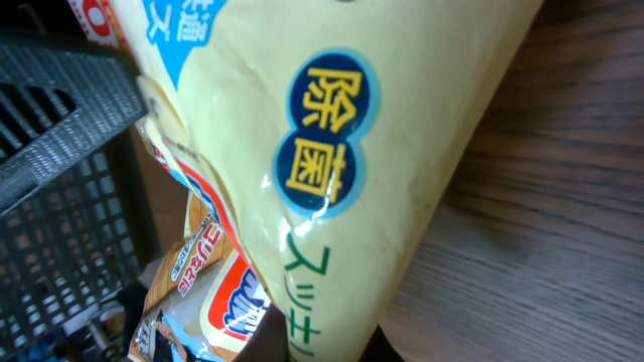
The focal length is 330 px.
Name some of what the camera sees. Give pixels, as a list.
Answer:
- pouch (342, 172)

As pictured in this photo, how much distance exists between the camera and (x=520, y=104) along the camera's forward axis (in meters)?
0.14

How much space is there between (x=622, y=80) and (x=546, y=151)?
0.03 m

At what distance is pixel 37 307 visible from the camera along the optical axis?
452mm

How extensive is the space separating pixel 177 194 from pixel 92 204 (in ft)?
0.48

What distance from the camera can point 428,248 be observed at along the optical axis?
19.6cm

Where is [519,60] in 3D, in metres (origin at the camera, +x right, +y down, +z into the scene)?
(0.084, -0.050, 0.136)

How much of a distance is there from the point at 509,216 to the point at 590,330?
0.201 feet

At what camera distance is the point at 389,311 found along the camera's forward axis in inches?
9.24

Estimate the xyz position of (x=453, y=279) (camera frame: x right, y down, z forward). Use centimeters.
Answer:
(7.9, 5.8, 19.0)

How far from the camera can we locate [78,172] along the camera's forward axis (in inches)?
17.92

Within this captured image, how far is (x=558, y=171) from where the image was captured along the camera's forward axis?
0.14 meters

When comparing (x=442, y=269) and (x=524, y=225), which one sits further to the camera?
(x=442, y=269)

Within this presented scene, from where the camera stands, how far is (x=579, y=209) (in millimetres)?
137

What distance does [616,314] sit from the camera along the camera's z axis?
140 mm

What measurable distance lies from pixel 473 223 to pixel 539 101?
0.07 m
